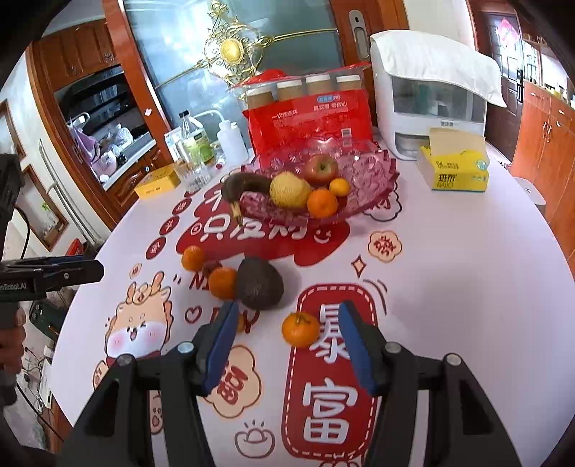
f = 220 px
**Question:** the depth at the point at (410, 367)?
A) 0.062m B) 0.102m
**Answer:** A)

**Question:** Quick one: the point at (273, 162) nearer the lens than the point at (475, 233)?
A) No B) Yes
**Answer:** A)

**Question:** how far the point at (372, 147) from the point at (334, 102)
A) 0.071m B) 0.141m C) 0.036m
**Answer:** B)

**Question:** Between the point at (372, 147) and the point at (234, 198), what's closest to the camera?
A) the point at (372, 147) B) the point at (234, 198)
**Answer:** B)

